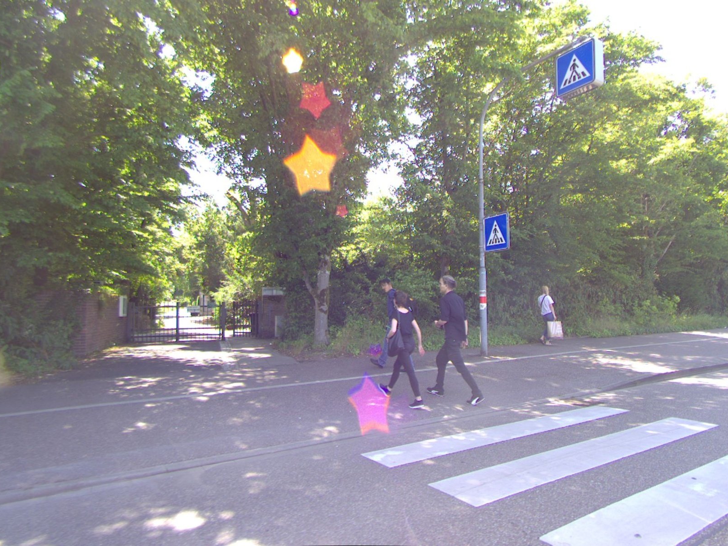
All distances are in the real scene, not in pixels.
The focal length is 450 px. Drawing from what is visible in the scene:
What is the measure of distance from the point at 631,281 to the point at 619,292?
3.16 feet

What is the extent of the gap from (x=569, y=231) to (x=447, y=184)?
7.43m

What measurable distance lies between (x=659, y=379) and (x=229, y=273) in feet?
84.0

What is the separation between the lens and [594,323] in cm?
1556

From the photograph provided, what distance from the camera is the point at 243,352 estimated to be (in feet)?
34.2

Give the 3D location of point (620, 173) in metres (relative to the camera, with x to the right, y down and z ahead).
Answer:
(8.83, -3.29, 15.56)

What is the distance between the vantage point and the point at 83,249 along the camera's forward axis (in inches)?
365

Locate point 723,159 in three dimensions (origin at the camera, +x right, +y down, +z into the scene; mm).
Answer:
(20963, -6336, 26478)

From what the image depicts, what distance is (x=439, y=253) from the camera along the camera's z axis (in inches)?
538

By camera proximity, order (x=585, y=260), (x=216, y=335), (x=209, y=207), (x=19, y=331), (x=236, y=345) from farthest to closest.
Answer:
1. (x=209, y=207)
2. (x=585, y=260)
3. (x=216, y=335)
4. (x=236, y=345)
5. (x=19, y=331)

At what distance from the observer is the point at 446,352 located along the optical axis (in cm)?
692

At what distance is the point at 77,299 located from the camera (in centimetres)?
1026

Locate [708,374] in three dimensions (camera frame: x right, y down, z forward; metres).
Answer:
(6.56, 1.86, 8.62)

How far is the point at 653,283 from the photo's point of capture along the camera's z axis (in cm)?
2172

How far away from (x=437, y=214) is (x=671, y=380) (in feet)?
27.3

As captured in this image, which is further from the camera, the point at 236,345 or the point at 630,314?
the point at 630,314

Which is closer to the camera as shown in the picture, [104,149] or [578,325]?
[104,149]

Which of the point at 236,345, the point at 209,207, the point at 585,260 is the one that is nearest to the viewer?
the point at 236,345

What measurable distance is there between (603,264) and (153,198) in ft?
54.9

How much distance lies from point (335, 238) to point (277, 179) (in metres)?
2.20

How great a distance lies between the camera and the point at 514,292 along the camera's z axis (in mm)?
15208

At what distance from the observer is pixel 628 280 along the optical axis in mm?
17681

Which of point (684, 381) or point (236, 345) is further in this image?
point (236, 345)
